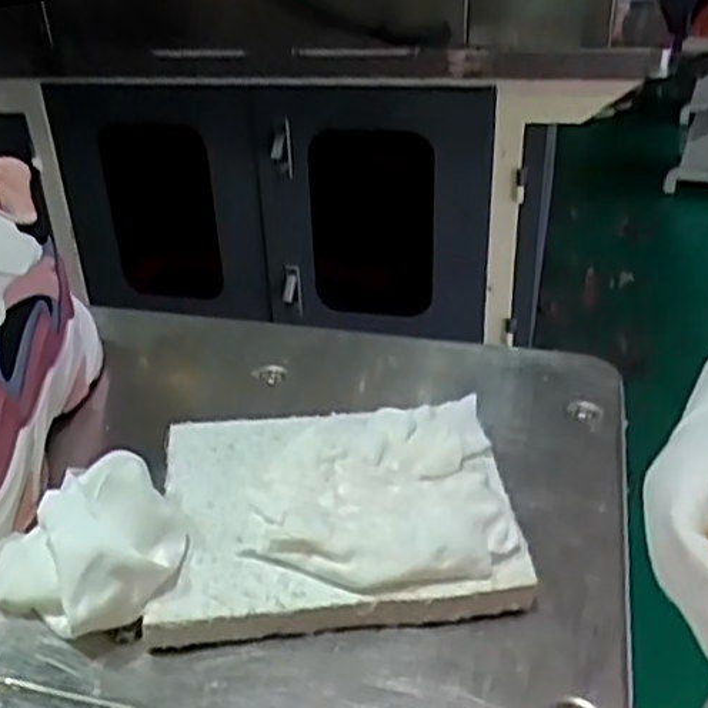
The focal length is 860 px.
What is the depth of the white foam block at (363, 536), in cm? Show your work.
Edges: (142, 616), (536, 577)
True size ≈ 18.1 cm
Apparent size = √((536 - 142)² + (616 - 577)²) = 396 px
Distance = focal length × true size / apparent size = 860 × 18.1 / 396 = 39.3 cm
